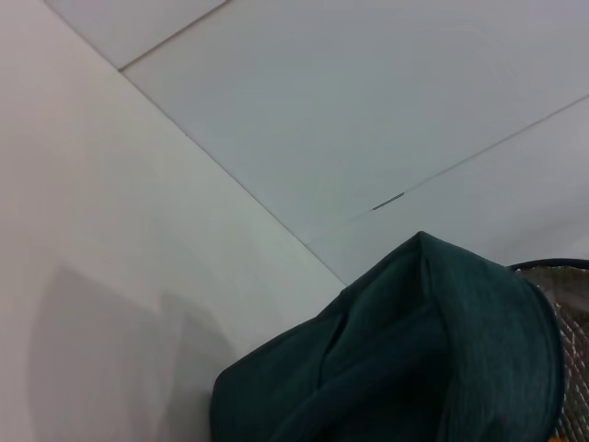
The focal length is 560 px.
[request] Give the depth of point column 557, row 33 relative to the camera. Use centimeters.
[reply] It's roughly 53.7 centimeters from the lens.
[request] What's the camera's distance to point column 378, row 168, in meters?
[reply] 0.644 meters from the camera.
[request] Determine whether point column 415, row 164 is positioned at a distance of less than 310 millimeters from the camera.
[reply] nope
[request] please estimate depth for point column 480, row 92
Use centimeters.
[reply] About 58.1 centimeters from the camera.
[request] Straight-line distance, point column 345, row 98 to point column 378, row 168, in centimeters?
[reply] approx 14.1 centimeters
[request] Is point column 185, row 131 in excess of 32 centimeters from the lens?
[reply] yep
